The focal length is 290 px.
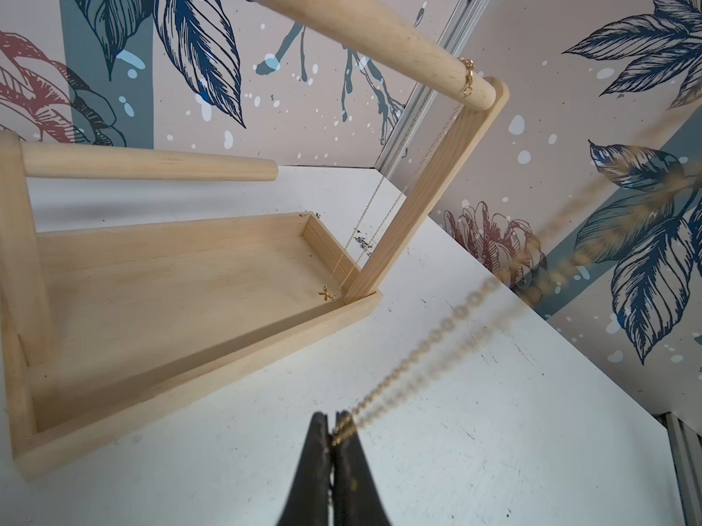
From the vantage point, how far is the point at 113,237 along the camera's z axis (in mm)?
240

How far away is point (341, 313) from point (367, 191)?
39.7 centimetres

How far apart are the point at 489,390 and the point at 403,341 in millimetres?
122

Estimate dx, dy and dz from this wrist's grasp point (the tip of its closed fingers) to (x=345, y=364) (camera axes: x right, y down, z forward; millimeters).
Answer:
(0, 48, 209)

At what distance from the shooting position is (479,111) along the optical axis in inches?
9.11

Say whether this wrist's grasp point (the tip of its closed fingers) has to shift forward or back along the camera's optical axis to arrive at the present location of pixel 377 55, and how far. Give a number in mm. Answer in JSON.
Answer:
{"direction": "forward", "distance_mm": 30}

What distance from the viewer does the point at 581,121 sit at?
0.547 metres

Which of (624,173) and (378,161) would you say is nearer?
(624,173)

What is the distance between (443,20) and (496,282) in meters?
0.529

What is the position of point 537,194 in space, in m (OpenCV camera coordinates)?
(0.367, -0.128, 0.616)

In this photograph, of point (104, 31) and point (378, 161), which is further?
point (378, 161)

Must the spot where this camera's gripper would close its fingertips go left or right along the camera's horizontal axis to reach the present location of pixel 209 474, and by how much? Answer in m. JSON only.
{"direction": "left", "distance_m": 0.087}

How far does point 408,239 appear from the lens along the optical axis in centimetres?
30.4

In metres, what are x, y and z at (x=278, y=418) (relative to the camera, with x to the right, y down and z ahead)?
(-0.059, 0.117, 0.237)

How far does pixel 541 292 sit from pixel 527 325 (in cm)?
14.3

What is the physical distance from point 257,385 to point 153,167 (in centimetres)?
17.5

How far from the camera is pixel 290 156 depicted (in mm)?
592

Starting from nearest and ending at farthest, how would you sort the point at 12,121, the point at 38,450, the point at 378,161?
the point at 38,450
the point at 12,121
the point at 378,161

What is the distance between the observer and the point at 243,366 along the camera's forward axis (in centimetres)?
22.9

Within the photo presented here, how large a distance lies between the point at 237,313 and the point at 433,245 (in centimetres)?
43.0

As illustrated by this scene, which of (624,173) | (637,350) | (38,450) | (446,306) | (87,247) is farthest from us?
(637,350)

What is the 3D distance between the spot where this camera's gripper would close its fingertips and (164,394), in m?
0.143

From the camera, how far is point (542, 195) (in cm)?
61.1

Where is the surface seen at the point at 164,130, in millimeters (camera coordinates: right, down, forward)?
(-267, -177, 398)

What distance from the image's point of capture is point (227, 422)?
216mm

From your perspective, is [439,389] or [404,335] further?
[404,335]

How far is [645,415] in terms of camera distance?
0.520 metres
